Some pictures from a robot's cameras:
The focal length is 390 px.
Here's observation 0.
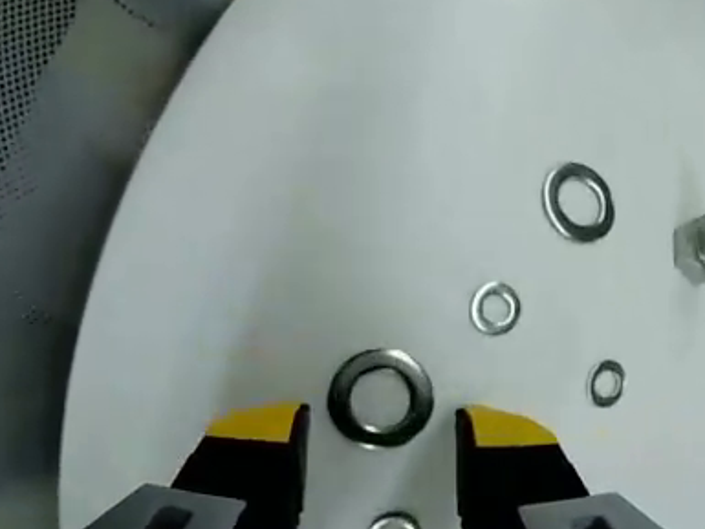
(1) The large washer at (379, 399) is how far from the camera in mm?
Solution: around 127 millimetres
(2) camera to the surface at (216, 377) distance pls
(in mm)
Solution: around 132 millimetres
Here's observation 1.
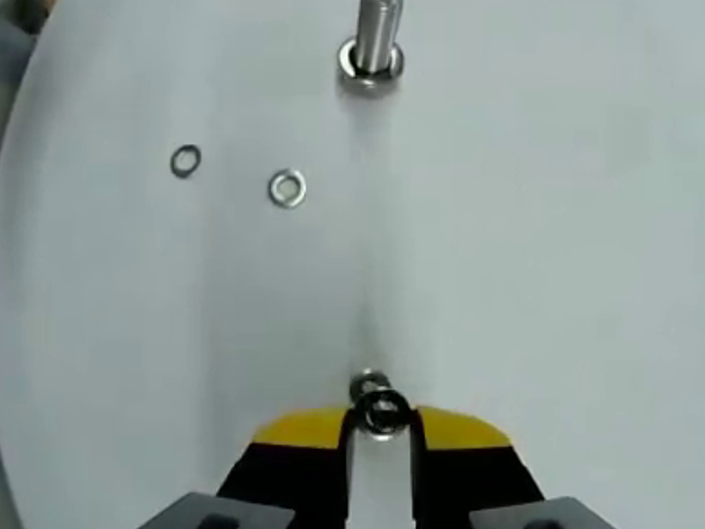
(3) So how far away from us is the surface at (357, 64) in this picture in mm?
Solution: around 181 millimetres
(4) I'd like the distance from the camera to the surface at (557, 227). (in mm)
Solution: around 191 millimetres
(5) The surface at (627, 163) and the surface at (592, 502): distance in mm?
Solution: around 216 millimetres
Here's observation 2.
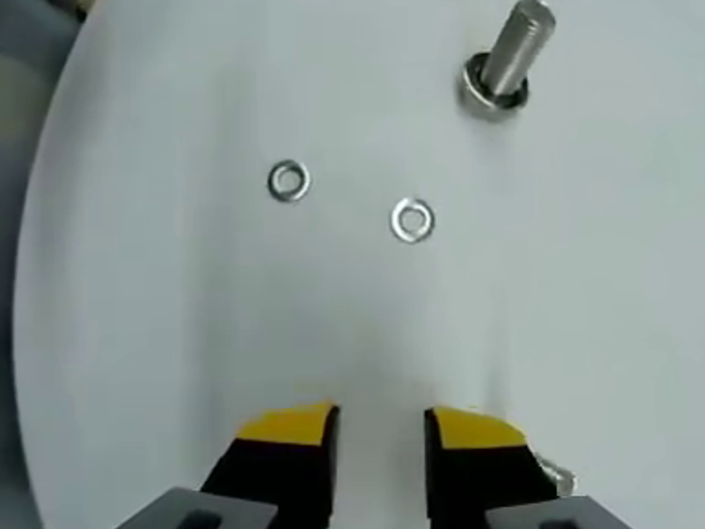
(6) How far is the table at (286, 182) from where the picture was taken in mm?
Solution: around 168 millimetres
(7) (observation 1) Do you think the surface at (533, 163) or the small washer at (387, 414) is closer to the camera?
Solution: the small washer at (387, 414)
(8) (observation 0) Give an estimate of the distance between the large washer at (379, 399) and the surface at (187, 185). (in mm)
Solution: around 113 millimetres
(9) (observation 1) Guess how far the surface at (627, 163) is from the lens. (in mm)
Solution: around 202 millimetres
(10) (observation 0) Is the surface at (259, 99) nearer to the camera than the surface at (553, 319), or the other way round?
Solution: the surface at (553, 319)
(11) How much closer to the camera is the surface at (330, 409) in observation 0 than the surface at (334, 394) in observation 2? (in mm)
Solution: 25 millimetres
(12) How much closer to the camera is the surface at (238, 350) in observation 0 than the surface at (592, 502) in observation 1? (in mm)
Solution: 34 millimetres
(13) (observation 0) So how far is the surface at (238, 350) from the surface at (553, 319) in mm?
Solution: around 115 millimetres
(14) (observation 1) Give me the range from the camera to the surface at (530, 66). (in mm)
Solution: around 208 millimetres
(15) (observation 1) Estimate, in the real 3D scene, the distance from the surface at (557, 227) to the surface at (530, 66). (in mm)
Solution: around 108 millimetres
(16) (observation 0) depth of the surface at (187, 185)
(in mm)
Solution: around 150 millimetres
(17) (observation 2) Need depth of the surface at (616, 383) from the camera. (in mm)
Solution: around 154 millimetres
